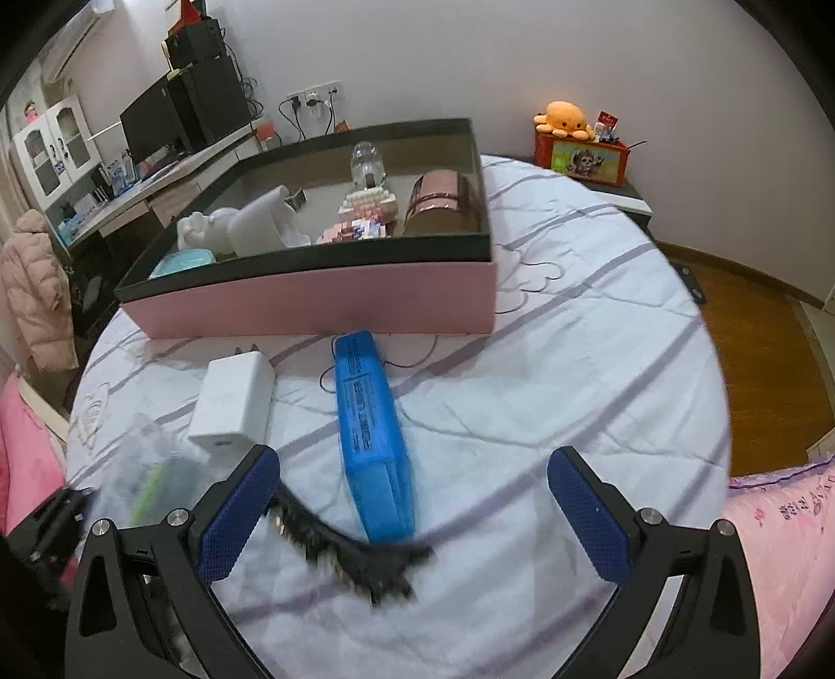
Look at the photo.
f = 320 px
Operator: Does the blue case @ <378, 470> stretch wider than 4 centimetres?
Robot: No
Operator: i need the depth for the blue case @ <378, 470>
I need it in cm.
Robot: 11.5 centimetres
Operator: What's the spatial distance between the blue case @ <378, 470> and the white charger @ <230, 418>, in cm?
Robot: 7.6 centimetres
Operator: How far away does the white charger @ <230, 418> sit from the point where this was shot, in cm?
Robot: 13.3 centimetres
